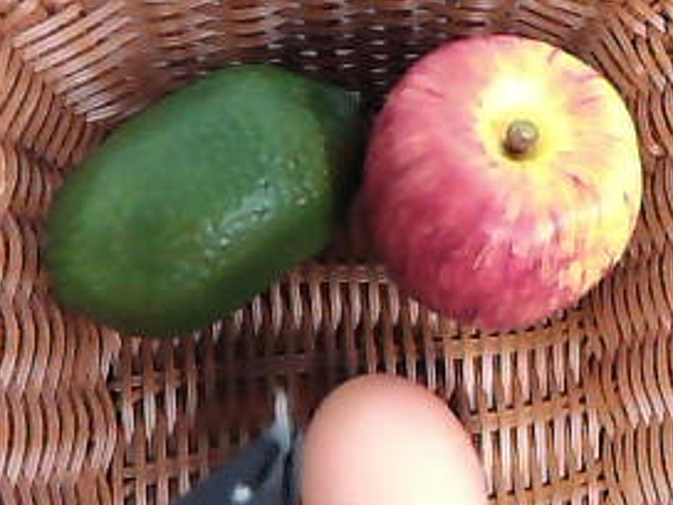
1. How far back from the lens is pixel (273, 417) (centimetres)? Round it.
31
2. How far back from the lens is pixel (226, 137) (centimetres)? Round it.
27
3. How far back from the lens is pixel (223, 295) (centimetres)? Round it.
28
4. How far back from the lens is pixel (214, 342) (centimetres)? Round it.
32
